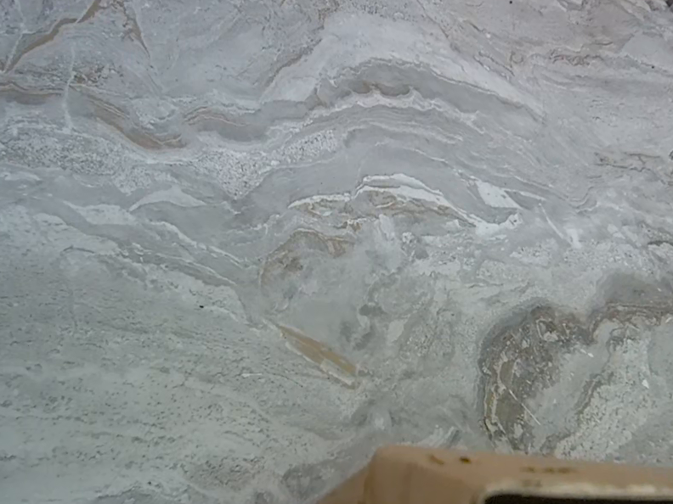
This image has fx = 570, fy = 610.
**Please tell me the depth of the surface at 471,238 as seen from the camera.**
15.0 inches.

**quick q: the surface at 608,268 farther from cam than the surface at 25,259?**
Yep.

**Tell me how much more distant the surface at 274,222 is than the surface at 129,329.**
2.2 inches.

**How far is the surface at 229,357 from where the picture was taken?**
11.5 inches.

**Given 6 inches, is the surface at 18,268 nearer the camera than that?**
Nope.

